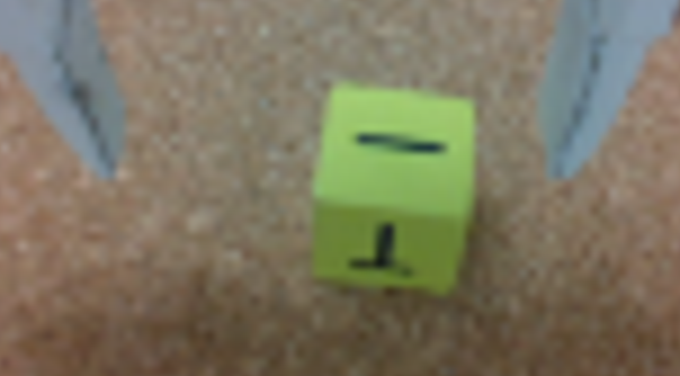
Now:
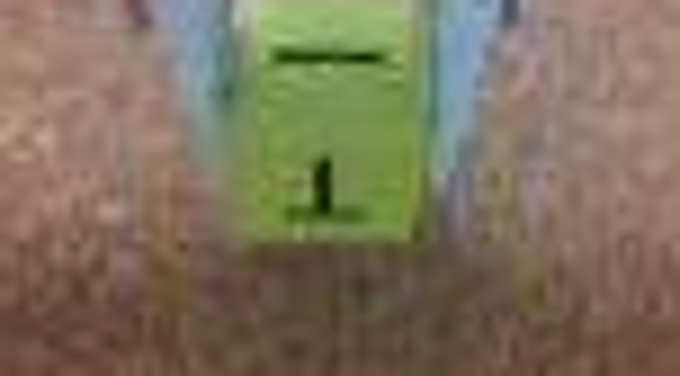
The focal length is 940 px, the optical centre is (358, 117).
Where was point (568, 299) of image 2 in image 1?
[590, 199]
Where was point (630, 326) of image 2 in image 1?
[645, 208]
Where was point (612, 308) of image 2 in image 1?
[627, 198]
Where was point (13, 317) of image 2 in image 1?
[150, 321]
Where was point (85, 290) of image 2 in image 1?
[202, 286]
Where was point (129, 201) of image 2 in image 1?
[212, 206]
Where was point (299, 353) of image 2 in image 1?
[393, 292]
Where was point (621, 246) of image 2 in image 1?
[619, 148]
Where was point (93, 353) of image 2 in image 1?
[227, 333]
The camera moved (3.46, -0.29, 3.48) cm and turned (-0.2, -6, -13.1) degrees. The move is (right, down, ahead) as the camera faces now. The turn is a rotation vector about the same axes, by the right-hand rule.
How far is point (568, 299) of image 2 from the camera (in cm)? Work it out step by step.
In image 1: (590, 199)
Lens distortion: small
With the camera's turn undone = (590, 199) rotated by (0.2, 6, 13.1) degrees = (671, 262)
Disparity in x = 671 − 568 = 103 px
Pixels from centre = 671 − 358 = 313 px
Depth = (focal length × move right − pixels from centre × move ahead) ÷ disparity = (940 × 3.46 − 313 × 3.48) ÷ 103 = (3252.4 − 1089.24) ÷ 103 = 2163.16 ÷ 103 = 21.0 cm
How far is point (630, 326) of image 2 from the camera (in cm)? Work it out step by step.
In image 1: (645, 208)
Lens distortion: small
With the camera's turn undone = (645, 208) rotated by (0.2, 6, 13.1) degrees = (726, 285)
Disparity in x = 726 − 630 = 96 px
Pixels from centre = 726 − 358 = 368 px
Depth = (focal length × move right − pixels from centre × move ahead) ÷ disparity = (940 × 3.46 − 368 × 3.48) ÷ 96 = (3252.4 − 1280.64) ÷ 96 = 1971.76 ÷ 96 = 20.5 cm
